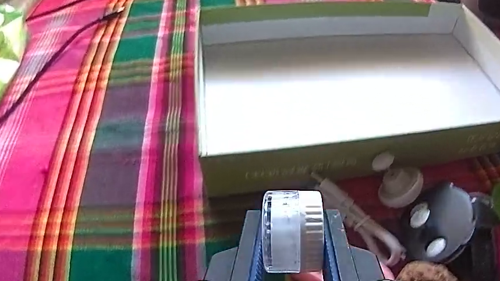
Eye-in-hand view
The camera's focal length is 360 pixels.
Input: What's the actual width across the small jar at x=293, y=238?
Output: Side to side, the width of the small jar at x=293, y=238 is about 0.02 m.
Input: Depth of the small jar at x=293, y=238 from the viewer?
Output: The distance from the camera to the small jar at x=293, y=238 is 0.10 m.
